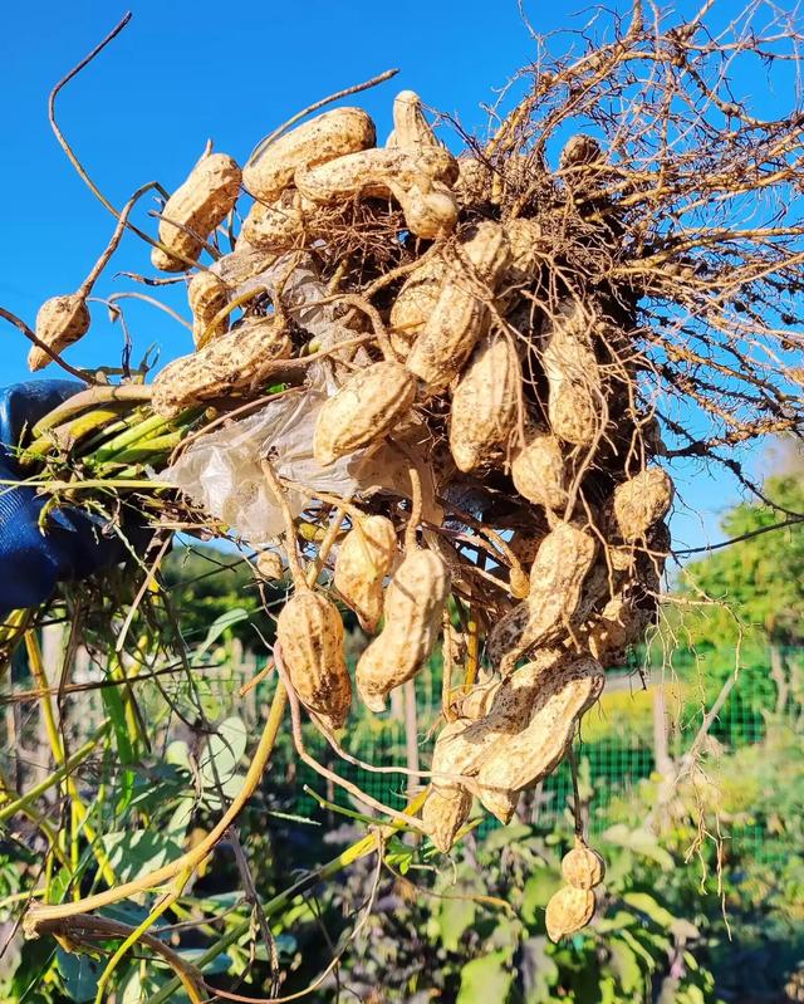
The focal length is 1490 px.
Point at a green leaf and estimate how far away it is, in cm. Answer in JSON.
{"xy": [138, 851], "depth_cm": 54.4}
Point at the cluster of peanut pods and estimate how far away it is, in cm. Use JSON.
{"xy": [459, 419], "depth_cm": 36.2}
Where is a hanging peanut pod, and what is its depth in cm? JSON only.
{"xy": [460, 307], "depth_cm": 35.5}
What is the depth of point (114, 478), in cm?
42.0
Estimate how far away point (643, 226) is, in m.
0.392
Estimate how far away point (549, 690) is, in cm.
37.4
